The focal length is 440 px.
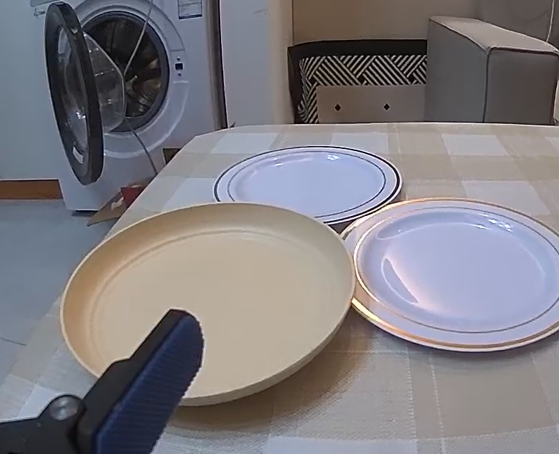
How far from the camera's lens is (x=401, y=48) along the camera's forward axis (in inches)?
59.07

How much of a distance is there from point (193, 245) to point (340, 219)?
0.124 m

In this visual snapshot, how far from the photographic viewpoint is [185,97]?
116.4 cm

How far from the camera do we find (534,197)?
0.377 metres

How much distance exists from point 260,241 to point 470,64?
845mm

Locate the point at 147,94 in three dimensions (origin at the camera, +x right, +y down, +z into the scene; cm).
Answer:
(-40.0, -37.0, 119.8)

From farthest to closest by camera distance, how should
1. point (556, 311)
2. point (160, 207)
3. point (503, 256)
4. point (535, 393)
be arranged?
point (160, 207) > point (503, 256) > point (556, 311) > point (535, 393)

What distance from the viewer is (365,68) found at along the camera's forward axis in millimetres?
1567

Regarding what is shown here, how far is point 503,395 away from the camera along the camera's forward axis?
20.0 cm

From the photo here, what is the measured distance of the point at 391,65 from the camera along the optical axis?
1541mm

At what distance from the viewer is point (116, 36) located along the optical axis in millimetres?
1106

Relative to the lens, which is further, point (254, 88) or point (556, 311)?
point (254, 88)

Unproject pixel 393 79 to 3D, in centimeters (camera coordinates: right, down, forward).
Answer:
(43.0, -57.1, 157.0)

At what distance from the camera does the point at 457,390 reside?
0.688 feet

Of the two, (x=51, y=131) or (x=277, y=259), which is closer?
(x=277, y=259)

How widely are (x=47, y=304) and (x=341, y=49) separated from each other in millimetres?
1328

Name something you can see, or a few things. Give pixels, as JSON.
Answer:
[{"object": "thin gold band", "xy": [536, 331]}, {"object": "dark band", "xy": [400, 176]}]

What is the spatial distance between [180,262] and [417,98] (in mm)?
1491
